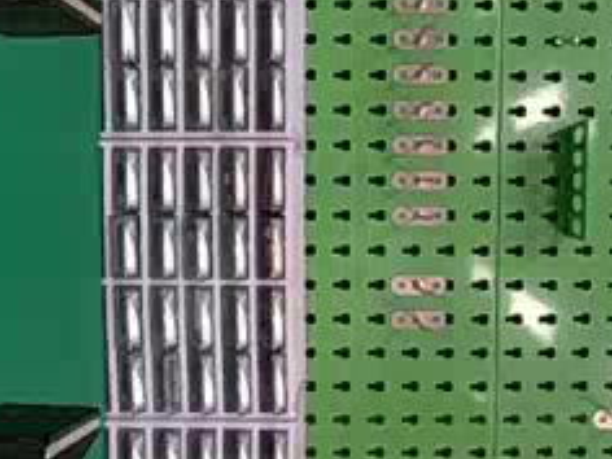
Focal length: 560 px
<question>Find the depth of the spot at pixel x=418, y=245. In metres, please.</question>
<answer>about 0.798 metres</answer>
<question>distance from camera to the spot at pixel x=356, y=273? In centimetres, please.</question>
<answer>about 80.6 centimetres</answer>
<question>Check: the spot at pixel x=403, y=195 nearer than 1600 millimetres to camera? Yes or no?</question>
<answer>yes</answer>
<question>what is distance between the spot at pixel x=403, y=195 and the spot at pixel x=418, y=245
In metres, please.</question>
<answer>about 0.075 metres</answer>
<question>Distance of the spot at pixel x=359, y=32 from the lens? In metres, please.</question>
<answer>about 0.786 metres</answer>
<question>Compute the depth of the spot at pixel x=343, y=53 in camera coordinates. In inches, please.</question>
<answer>about 31.1 inches</answer>
